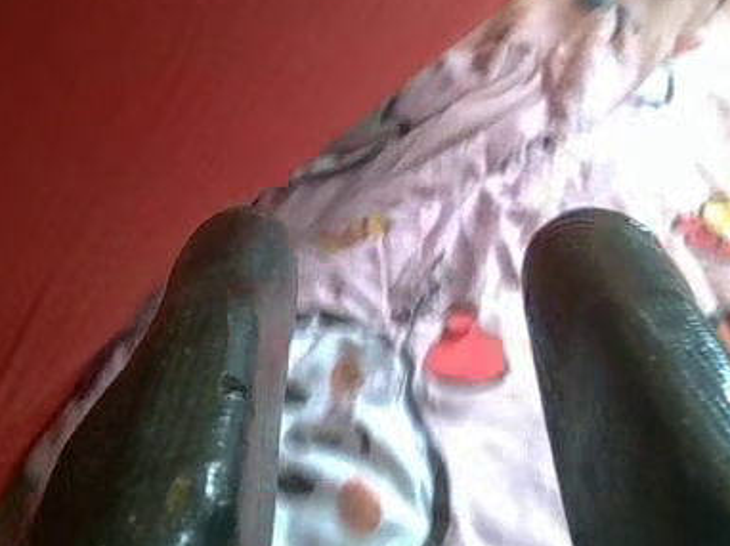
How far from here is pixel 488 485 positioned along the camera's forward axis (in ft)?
1.513

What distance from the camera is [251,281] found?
0.271ft

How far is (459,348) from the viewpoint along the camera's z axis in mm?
523

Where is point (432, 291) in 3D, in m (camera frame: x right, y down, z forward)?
(0.046, 0.012, 0.542)

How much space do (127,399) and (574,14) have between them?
88.8 centimetres

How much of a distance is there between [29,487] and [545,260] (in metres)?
0.454

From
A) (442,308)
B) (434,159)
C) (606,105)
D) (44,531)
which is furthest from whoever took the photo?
(606,105)

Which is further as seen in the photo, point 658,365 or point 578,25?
point 578,25

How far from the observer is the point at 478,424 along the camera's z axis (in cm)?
49.0

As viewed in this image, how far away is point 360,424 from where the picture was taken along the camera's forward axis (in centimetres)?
46.1

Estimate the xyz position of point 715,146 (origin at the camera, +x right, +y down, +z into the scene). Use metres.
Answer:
(0.336, -0.122, 0.735)

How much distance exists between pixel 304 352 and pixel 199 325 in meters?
0.420

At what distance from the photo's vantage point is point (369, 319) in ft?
1.682

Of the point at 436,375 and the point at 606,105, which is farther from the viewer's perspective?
the point at 606,105

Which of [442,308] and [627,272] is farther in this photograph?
[442,308]

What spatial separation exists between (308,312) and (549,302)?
421 mm

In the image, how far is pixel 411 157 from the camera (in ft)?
2.219

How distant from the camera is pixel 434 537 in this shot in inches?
17.00

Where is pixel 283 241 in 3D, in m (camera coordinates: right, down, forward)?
(-0.011, -0.004, 0.102)

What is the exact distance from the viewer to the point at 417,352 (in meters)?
0.509

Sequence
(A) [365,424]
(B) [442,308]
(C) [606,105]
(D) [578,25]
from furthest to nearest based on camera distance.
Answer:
(D) [578,25] > (C) [606,105] > (B) [442,308] > (A) [365,424]

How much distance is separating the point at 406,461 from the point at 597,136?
0.381 metres

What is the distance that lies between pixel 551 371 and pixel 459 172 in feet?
1.849
